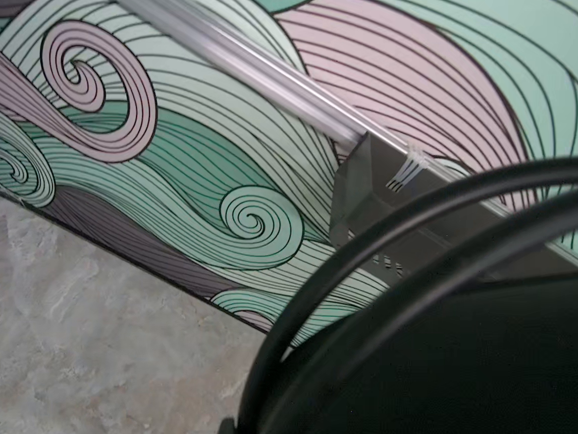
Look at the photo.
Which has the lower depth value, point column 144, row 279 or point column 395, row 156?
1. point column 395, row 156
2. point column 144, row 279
1

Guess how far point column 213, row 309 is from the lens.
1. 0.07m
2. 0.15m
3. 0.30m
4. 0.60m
4

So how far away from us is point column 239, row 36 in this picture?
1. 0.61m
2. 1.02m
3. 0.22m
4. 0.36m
4

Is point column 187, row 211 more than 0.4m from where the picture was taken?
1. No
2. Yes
2

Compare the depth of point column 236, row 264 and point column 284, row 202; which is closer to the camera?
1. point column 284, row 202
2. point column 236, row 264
1

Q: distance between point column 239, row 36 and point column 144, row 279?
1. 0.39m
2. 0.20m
1

